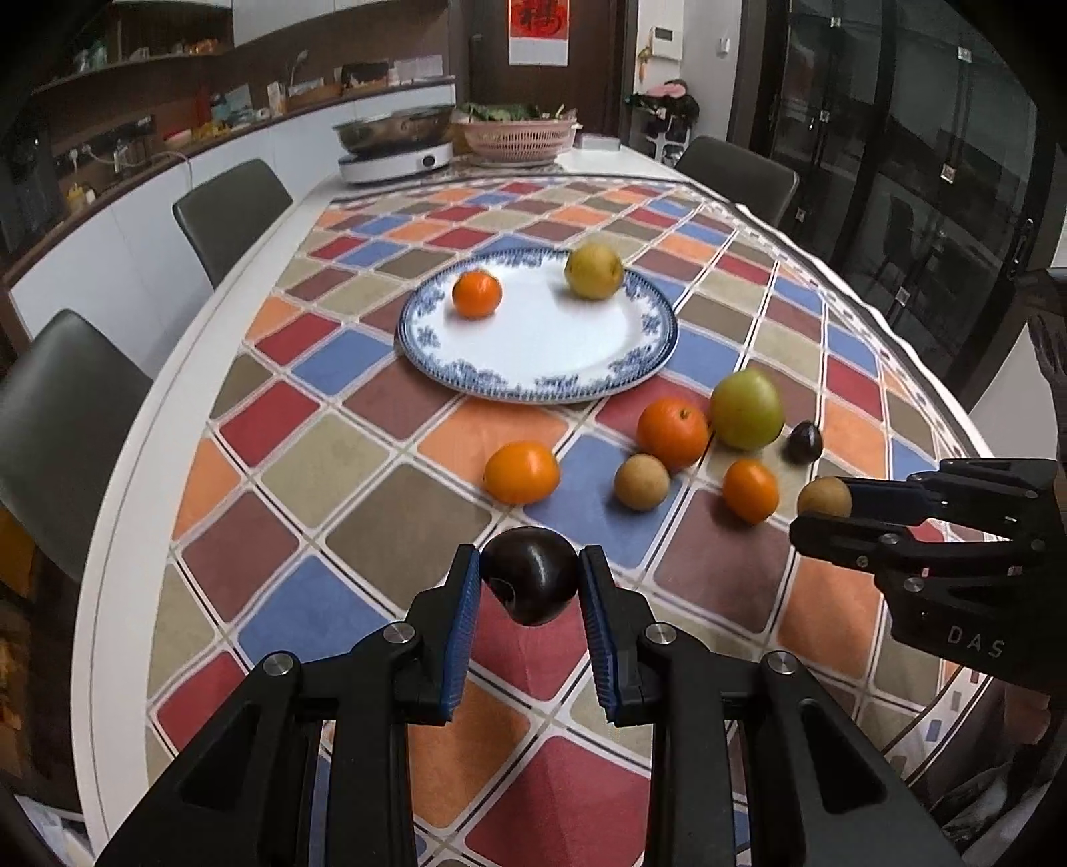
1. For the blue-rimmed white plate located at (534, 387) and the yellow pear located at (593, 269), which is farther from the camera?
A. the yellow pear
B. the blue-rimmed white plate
A
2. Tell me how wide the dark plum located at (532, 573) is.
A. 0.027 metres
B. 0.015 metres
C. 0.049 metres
A
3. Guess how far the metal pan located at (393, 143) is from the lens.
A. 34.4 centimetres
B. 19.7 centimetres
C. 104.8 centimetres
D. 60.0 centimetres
D
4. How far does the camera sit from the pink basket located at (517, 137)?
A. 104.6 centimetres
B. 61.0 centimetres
B
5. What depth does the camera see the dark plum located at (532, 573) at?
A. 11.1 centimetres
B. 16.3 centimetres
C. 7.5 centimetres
A
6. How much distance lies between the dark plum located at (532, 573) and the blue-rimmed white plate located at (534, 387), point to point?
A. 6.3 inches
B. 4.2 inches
A
